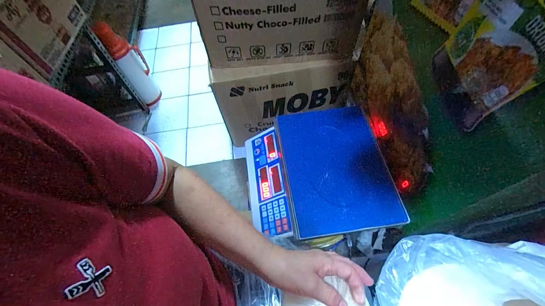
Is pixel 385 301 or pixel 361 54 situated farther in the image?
pixel 361 54

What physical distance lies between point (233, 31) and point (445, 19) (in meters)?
0.467

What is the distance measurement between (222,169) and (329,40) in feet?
2.058

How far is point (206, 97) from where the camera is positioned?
1157 millimetres

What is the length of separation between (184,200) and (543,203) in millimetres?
583

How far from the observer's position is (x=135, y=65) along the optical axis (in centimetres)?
104.6

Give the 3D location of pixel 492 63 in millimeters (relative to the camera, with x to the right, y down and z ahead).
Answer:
(269, -110, 298)

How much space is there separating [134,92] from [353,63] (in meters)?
0.913

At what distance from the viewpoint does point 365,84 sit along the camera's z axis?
0.672 meters

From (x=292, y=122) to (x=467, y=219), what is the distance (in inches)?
16.47

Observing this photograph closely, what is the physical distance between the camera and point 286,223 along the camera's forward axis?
1.682 feet

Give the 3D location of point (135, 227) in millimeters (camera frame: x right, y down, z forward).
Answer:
(-131, 71, 233)

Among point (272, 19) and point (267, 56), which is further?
point (267, 56)

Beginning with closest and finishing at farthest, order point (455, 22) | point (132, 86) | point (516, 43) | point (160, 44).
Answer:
1. point (516, 43)
2. point (455, 22)
3. point (132, 86)
4. point (160, 44)

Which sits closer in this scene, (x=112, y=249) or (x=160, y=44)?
(x=112, y=249)

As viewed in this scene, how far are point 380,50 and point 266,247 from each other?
512 mm

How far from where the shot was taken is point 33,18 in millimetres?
581

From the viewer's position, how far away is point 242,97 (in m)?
0.796

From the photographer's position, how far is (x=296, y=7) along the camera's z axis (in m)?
0.599

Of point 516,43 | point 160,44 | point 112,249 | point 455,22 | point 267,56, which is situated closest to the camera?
point 112,249

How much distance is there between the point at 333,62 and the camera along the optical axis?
2.468 feet

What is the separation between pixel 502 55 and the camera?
284mm

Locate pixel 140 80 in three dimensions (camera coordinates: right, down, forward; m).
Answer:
(-0.595, -0.325, 1.100)
